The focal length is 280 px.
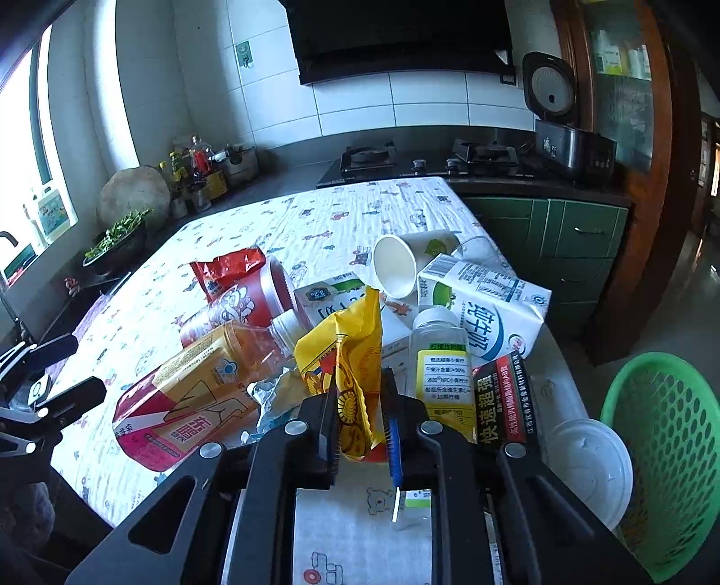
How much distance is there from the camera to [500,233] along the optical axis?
0.738m

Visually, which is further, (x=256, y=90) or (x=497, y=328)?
(x=256, y=90)

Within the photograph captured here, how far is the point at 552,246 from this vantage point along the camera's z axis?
0.736 meters

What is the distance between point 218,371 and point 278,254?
1.001 feet

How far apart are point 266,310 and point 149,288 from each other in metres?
0.422

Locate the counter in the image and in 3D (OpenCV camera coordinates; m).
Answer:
[315,216], at (-0.085, -0.180, 0.531)

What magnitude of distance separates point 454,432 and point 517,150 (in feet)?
4.298

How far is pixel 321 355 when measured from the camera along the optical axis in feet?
0.388

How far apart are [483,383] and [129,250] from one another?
92.8 cm

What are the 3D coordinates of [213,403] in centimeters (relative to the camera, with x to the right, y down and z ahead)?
(-9.4, 6.3, 15.4)

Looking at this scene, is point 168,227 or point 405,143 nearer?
point 168,227

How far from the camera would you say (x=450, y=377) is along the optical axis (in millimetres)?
155

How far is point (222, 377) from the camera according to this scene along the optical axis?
0.512ft

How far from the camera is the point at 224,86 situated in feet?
2.852

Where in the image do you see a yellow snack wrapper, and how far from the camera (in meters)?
(349, 360), 0.102 meters

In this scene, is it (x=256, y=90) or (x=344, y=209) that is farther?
(x=256, y=90)

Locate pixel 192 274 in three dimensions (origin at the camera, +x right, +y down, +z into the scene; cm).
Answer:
(-30.6, -6.0, 44.4)

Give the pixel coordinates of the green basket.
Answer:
(666, 450)

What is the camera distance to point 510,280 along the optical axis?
19.5 centimetres

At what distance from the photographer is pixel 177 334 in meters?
0.316
